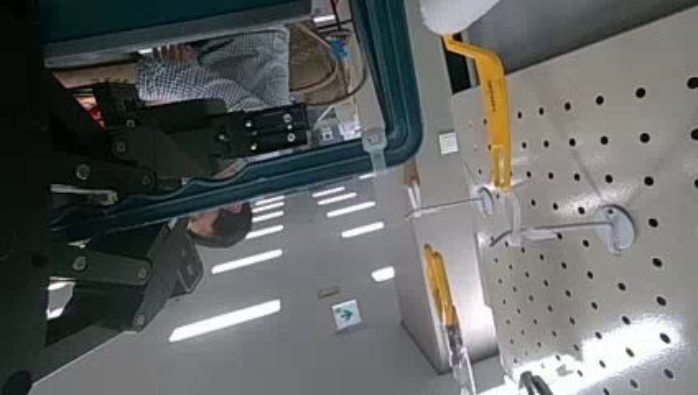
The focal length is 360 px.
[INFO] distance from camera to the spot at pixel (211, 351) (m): 3.01
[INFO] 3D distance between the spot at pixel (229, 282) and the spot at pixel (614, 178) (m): 3.82
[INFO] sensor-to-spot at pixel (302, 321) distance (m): 3.12
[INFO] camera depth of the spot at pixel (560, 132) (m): 0.29
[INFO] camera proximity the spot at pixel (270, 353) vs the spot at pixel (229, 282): spot at pixel (270, 353)
